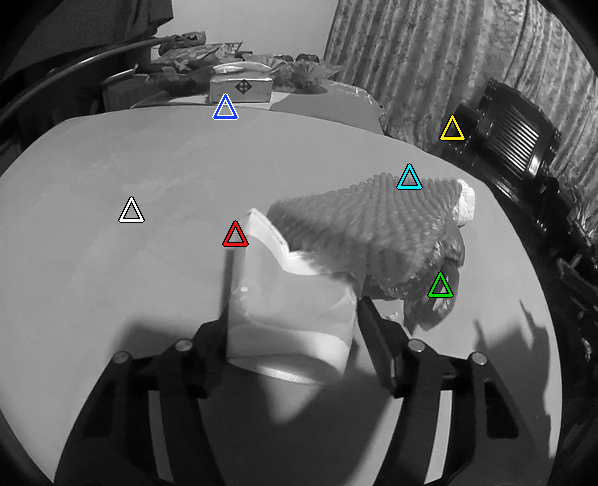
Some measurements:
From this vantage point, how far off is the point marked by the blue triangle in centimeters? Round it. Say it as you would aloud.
thirty-four centimetres
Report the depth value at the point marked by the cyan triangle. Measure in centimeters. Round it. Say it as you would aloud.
twenty-seven centimetres
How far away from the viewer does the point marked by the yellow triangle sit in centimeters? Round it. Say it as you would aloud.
one hundred forty-five centimetres
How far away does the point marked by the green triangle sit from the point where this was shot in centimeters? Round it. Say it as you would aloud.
twelve centimetres
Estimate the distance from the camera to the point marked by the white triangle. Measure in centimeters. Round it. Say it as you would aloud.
sixteen centimetres
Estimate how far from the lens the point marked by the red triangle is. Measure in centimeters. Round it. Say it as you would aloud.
sixteen centimetres
